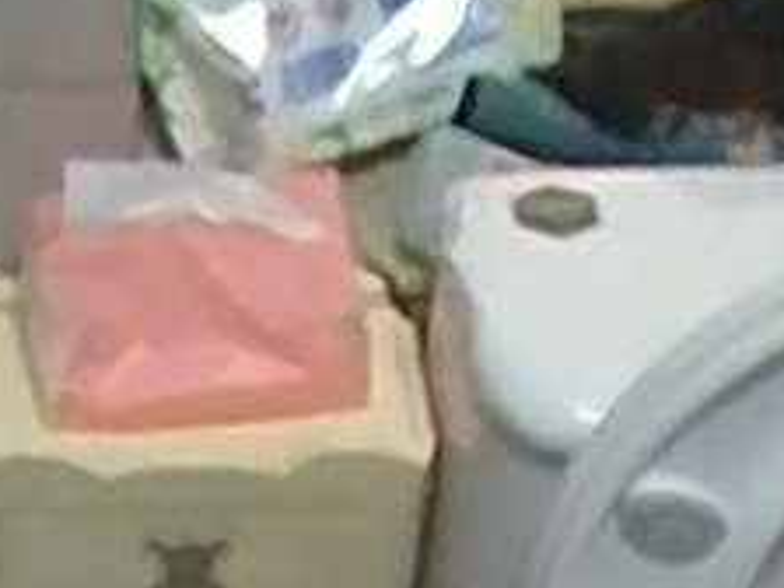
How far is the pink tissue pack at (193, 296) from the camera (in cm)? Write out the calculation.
Edge pixels: (19, 296), (361, 296)
True size ≈ 15.3 cm
Size in pixels = 361 − 19 = 342 px
Focal length ≈ 2250 px
Depth = focal length × true size / size in pixels = 2250 × 15.3 / 342 = 100.7 cm
